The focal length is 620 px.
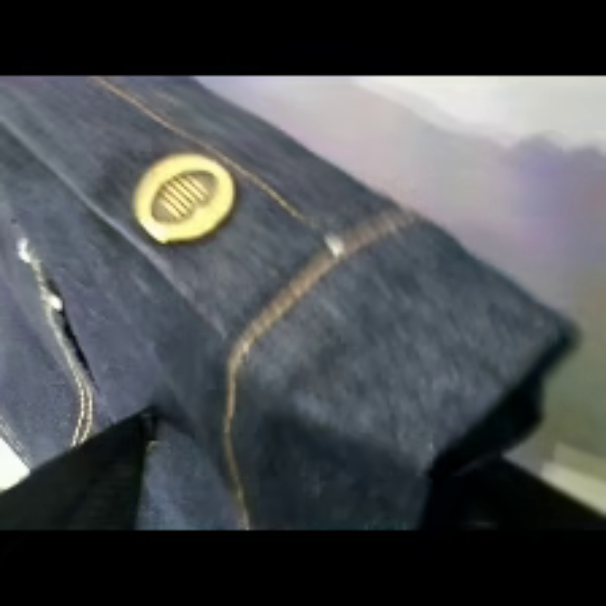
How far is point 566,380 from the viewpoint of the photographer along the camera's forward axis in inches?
5.37

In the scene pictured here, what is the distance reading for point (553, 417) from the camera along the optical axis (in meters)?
0.143

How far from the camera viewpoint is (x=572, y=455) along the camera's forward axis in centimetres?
14.5

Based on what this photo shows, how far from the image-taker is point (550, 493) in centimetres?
11.6

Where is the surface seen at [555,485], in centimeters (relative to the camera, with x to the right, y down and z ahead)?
(7.1, 3.6, 15.2)

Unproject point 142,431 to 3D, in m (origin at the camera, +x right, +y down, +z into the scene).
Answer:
(-0.030, 0.023, 0.154)

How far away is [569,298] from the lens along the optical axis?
0.127 meters

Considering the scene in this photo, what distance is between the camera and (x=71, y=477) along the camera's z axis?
0.398 feet

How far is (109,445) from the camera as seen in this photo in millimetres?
139

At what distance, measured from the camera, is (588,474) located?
0.473 feet

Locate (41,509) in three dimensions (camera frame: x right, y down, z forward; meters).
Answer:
(-0.039, 0.030, 0.108)

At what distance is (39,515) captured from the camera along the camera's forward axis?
10.7 centimetres
